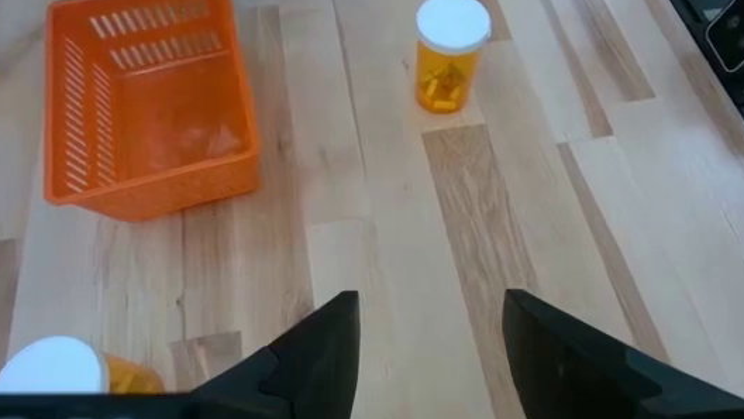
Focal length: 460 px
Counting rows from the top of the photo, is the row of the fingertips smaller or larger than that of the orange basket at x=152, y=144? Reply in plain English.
The row number is larger for the fingertips.

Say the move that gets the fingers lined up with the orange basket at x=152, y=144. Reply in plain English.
Lining up the fingers on the orange basket means moving them 17.7 centimetres to the left and 0.5 centimetres up.

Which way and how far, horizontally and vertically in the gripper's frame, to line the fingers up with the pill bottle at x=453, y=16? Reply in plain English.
The sideways and vertical offset from the gripper's axis to the pill bottle at x=453, y=16 is 2.4 centimetres to the right and 8.3 centimetres up.

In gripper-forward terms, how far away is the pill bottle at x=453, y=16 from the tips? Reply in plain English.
The forward offset of the pill bottle at x=453, y=16 from the gripper's fingertips along the gripper's pointing direction is 20.5 centimetres.

